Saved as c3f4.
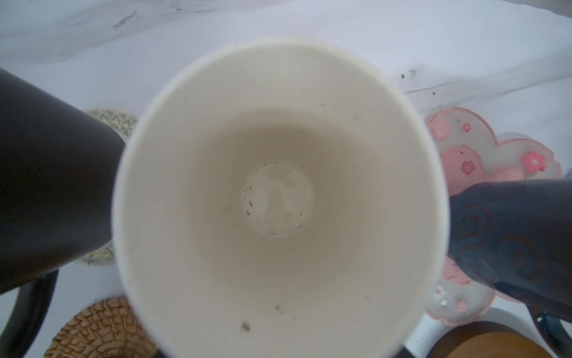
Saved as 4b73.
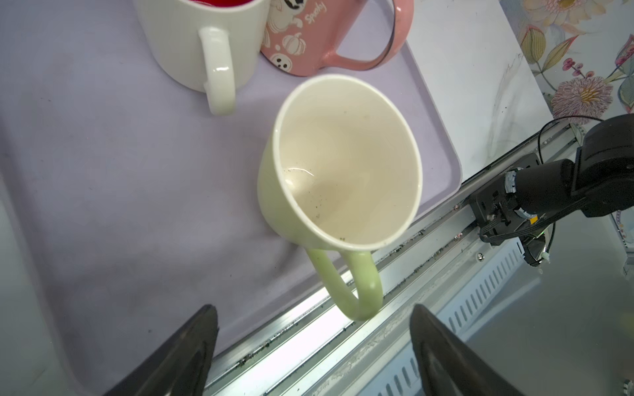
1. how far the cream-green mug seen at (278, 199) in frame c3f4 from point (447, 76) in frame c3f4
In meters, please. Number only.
0.170
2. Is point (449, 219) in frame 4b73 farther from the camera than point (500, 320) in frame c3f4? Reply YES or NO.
YES
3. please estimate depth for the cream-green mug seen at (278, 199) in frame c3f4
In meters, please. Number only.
0.143
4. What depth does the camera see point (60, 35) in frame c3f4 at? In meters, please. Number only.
0.158
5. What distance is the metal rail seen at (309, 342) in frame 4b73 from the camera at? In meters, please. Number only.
0.184
